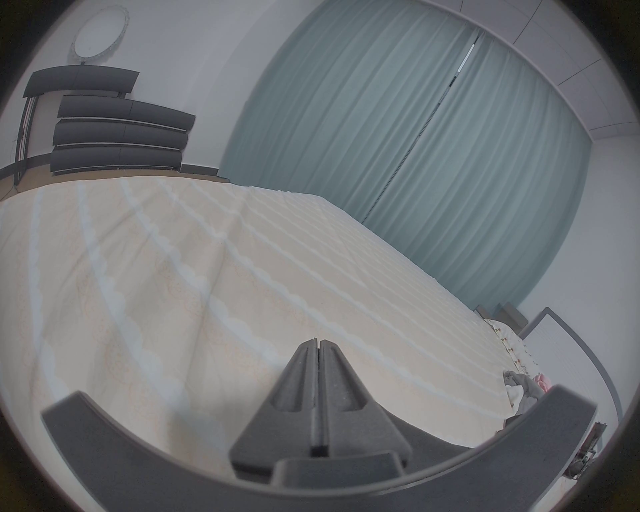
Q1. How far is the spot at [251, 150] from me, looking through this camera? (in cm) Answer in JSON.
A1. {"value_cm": 155.1}

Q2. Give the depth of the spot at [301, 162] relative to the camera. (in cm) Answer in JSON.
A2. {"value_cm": 140.1}

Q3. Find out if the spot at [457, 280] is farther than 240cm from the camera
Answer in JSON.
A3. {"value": false}

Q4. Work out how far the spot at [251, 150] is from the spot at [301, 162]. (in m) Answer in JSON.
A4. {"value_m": 0.632}

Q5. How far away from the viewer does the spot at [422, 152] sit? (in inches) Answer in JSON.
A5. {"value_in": 41.3}

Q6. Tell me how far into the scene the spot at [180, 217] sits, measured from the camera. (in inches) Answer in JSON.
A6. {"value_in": 8.3}

